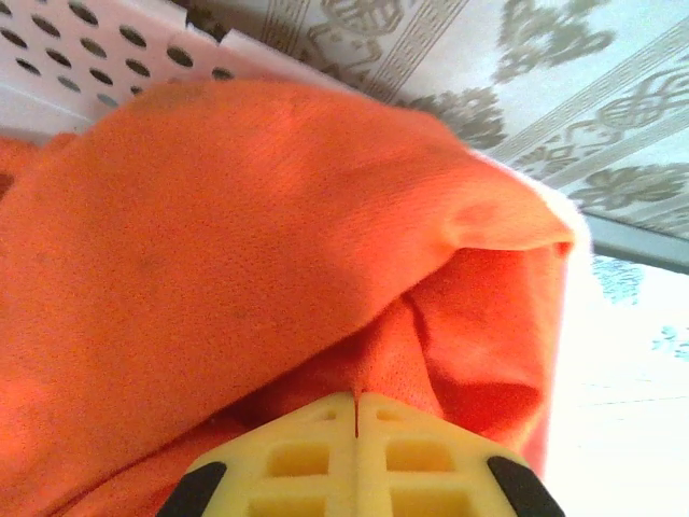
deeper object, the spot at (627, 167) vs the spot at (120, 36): spot at (627, 167)
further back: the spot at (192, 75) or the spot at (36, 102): spot at (36, 102)
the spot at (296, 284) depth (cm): 9.9
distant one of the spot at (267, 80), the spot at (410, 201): spot at (267, 80)
